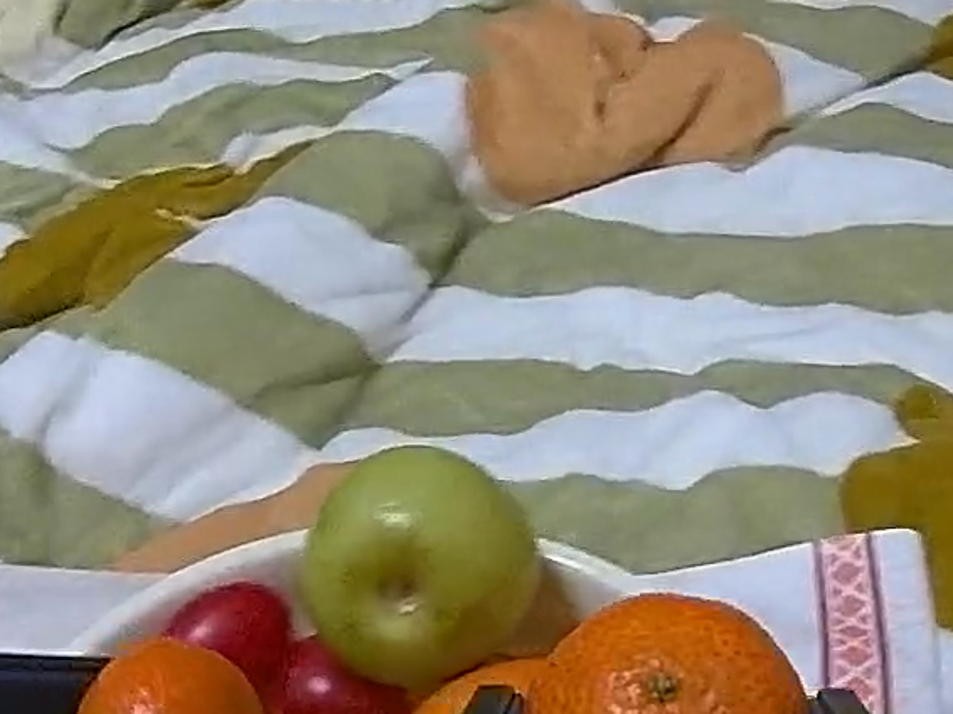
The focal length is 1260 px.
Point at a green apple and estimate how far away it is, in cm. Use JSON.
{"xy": [420, 558], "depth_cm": 26.3}
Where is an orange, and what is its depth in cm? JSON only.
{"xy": [662, 709], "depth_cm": 12.7}
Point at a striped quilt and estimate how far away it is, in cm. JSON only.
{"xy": [64, 231], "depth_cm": 73.3}
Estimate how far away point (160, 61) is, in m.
0.916
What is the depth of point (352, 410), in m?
0.663
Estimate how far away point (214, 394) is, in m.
0.616
